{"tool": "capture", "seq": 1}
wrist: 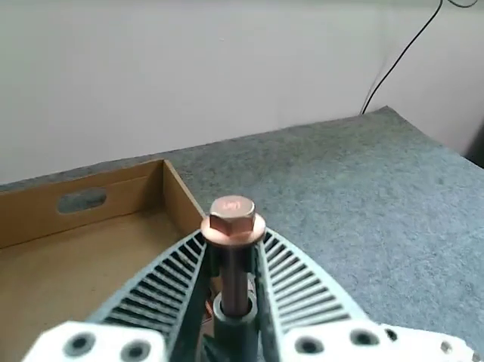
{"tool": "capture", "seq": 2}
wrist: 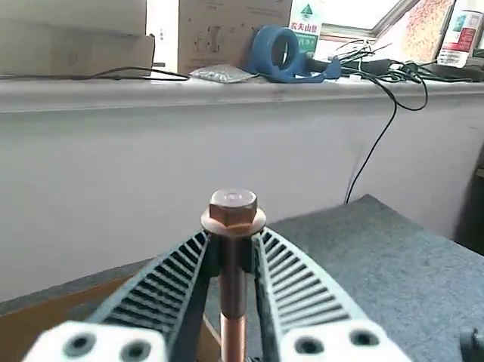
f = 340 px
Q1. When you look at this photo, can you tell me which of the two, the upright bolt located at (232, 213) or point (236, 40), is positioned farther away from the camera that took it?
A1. point (236, 40)

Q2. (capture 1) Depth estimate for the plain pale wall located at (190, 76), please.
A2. 17.5 in

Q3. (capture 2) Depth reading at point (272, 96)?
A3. 20.0 in

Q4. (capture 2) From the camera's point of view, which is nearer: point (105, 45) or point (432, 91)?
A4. point (105, 45)

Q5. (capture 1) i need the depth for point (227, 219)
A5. 4.4 in

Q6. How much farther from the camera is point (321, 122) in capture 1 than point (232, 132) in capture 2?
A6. 5.2 in

